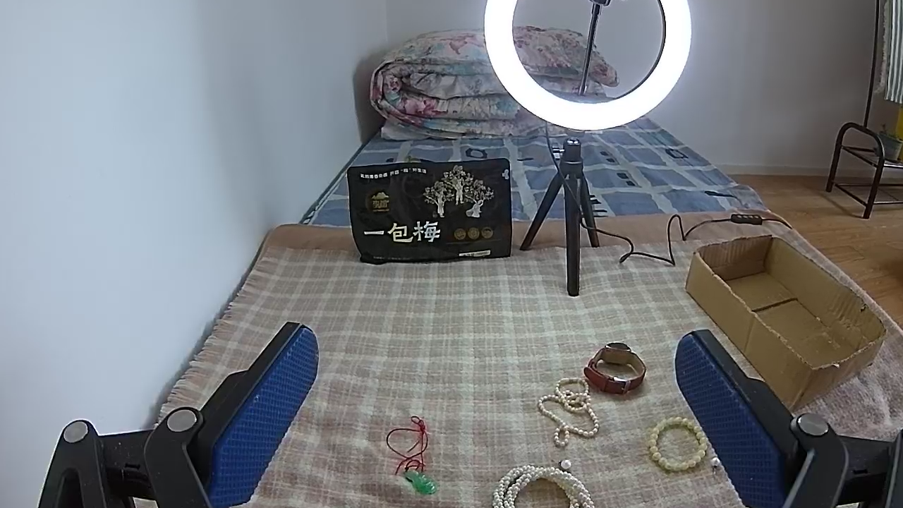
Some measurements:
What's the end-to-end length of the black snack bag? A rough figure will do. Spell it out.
Two hundred thirty-two millimetres
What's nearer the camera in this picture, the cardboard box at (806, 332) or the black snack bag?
The cardboard box
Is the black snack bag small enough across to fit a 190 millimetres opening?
Yes
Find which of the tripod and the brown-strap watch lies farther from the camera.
The tripod
